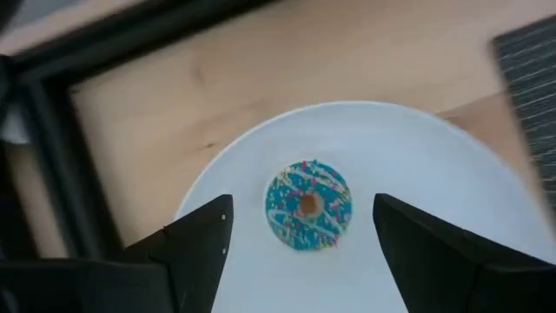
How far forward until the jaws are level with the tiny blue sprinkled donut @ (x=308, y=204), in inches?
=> 1 inch
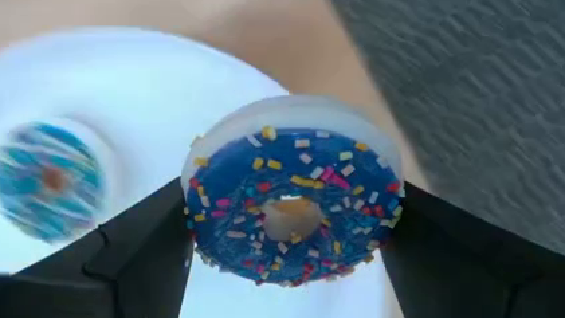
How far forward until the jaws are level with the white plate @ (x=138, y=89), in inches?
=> 2 inches
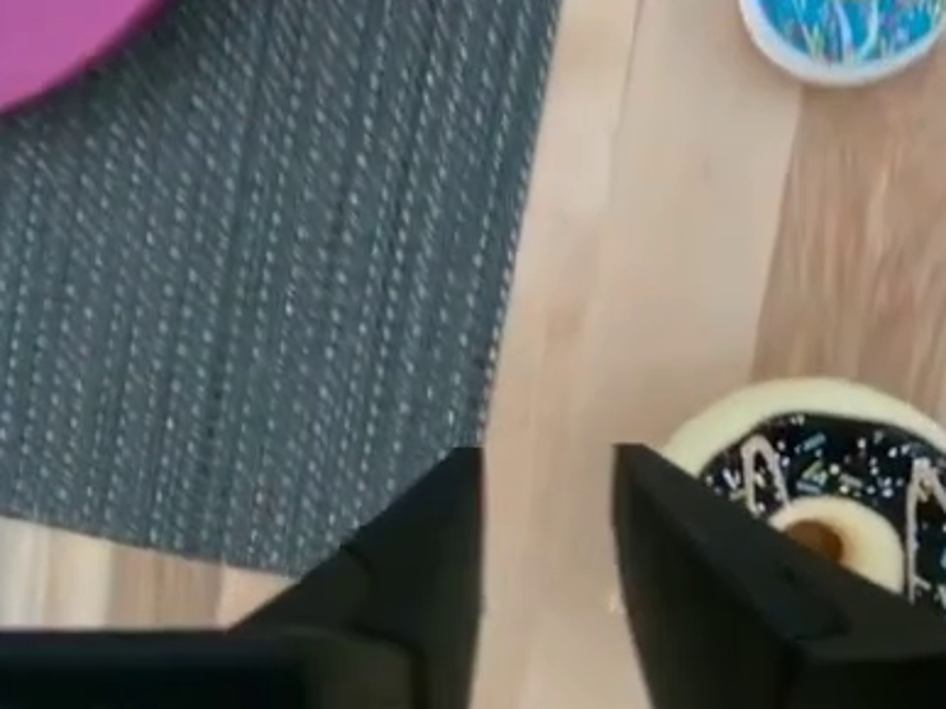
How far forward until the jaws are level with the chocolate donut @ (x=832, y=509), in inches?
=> 2 inches
